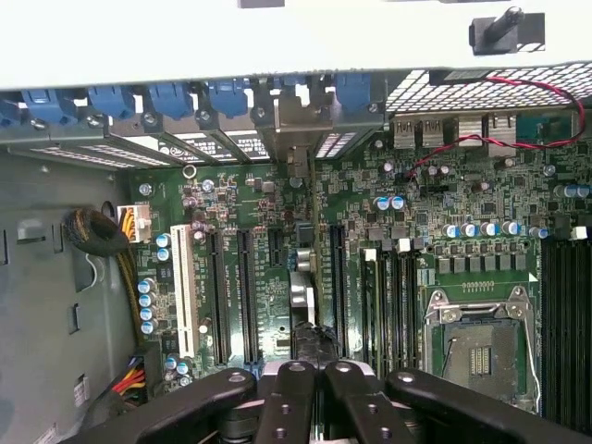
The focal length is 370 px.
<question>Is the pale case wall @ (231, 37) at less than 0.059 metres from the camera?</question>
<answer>no</answer>
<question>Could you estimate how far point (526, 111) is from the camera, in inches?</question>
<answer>8.3 inches</answer>
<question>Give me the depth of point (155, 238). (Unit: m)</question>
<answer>0.243 metres</answer>
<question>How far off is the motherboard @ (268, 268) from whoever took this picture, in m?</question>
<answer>0.245 metres</answer>
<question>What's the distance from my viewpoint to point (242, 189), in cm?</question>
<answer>24.2 centimetres</answer>
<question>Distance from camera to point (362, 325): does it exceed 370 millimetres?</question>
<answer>no</answer>
